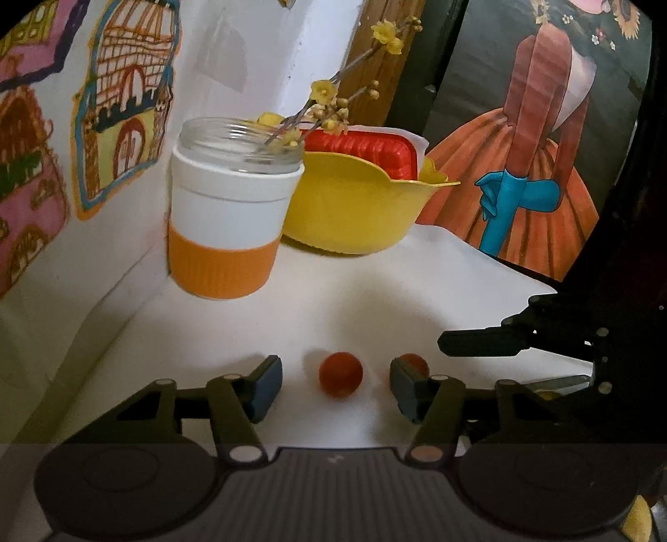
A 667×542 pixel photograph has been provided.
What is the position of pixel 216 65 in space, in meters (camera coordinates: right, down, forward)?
(-0.083, -0.156, 0.161)

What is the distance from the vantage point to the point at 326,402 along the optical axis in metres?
0.161

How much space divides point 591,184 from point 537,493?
91.5 centimetres

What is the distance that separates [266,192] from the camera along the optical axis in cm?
16.1

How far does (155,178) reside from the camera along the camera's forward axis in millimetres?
147

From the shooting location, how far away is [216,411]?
79mm

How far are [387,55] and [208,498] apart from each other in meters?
0.457

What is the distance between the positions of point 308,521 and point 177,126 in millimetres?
197

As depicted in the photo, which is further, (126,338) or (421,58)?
(421,58)

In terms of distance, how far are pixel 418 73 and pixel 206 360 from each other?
632 millimetres

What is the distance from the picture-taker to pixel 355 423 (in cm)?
15.5

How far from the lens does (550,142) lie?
544 millimetres

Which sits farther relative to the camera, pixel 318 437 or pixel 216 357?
pixel 216 357

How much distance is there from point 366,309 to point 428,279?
0.107 metres

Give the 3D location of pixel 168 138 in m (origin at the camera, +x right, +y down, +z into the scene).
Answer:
(-0.097, -0.088, 0.144)

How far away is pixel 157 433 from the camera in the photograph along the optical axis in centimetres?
6.0

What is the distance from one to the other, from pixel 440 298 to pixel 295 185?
0.601ft

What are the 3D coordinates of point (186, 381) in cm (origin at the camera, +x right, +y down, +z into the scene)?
(-7.8, 4.8, 14.2)

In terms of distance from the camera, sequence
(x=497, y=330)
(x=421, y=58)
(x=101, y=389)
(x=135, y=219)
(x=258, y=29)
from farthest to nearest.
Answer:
(x=421, y=58), (x=258, y=29), (x=497, y=330), (x=135, y=219), (x=101, y=389)

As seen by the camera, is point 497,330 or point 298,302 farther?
point 298,302

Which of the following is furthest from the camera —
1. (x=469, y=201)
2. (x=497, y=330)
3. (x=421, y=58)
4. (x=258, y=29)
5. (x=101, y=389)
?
(x=469, y=201)

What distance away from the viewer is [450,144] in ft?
1.899

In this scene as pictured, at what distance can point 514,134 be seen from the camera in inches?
21.53
